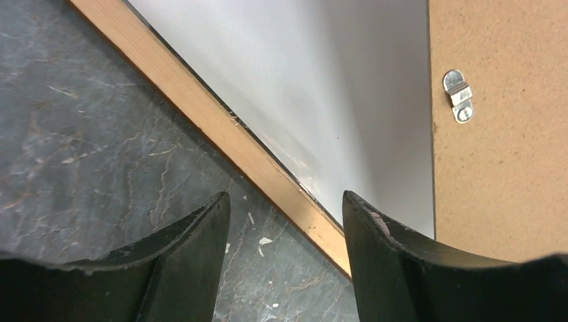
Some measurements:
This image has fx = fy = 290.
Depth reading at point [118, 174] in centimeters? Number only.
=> 15.0
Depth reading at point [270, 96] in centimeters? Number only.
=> 17.8
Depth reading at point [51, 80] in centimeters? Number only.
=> 13.8
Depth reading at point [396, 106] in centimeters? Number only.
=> 21.3
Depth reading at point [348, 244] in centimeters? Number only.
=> 13.1
